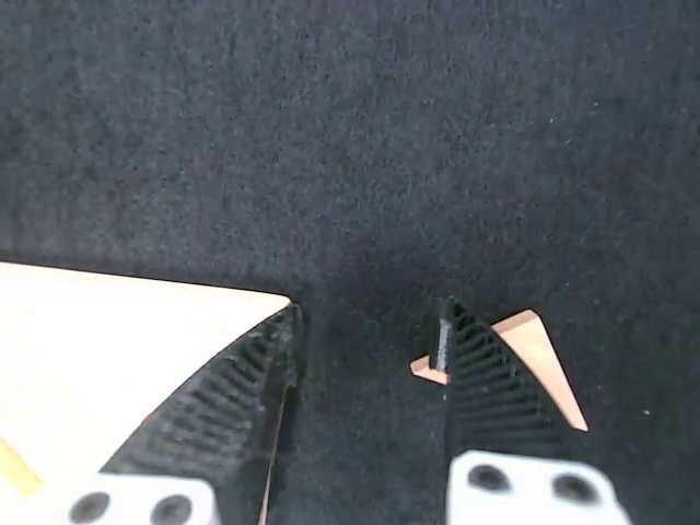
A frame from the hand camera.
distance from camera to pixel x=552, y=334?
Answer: Somewhere near 135 millimeters.
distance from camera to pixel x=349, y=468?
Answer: Somewhere near 140 millimeters.
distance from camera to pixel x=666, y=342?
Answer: Somewhere near 135 millimeters.
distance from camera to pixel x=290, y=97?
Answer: Somewhere near 127 millimeters.
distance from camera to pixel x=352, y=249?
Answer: Somewhere near 132 millimeters.
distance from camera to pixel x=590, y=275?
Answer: Somewhere near 133 millimeters.
